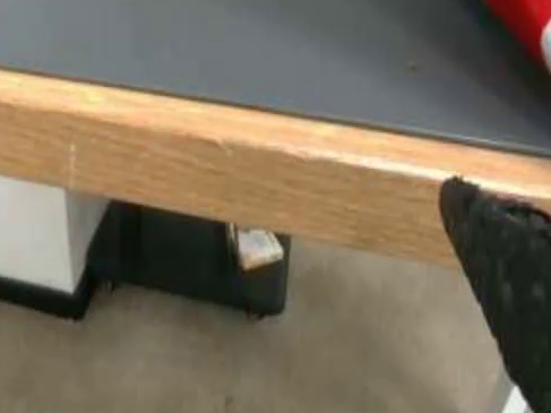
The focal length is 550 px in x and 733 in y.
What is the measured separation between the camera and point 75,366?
106.9 cm

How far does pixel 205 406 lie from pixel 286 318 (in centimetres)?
26.5

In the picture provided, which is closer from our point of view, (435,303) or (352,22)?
(352,22)

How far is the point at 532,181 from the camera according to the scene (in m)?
0.18

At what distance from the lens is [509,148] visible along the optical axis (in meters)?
0.19

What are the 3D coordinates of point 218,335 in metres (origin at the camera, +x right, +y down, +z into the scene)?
(-0.125, 0.209, 1.182)

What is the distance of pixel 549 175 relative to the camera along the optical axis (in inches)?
7.26

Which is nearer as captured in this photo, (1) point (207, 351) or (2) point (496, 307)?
(2) point (496, 307)

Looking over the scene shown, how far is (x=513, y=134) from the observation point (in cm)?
19.8

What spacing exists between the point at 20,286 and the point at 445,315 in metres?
0.96

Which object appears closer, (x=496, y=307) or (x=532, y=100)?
(x=496, y=307)

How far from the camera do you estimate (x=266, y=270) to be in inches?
49.26

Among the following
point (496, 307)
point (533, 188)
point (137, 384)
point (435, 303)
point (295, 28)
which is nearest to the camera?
point (496, 307)

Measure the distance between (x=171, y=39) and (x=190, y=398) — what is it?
911 mm

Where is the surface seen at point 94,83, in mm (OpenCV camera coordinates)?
(-66, -34, 193)

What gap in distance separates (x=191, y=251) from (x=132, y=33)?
3.415ft

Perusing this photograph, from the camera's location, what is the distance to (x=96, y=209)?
3.962 feet

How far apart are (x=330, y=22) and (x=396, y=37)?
0.03 metres

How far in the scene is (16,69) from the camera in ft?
0.64

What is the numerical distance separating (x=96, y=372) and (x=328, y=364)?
475mm

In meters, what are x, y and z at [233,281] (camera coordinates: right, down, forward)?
(-0.096, 0.124, 1.210)

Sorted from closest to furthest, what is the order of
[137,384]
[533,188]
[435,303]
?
1. [533,188]
2. [137,384]
3. [435,303]

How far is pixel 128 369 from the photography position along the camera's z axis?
1.08 m
